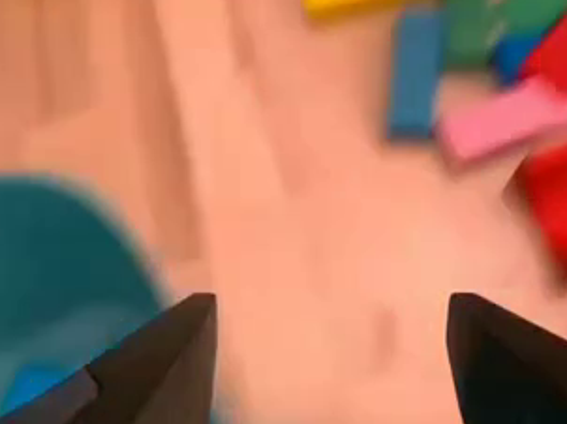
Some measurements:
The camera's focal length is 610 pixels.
To grasp the blue bar block @ (423, 21), the gripper must open about 24 mm.
From where the picture was taken, the pink bar is about 298 mm away.
The distance of the pink bar @ (530, 111) from the blue bar block @ (423, 21) is about 74 mm.
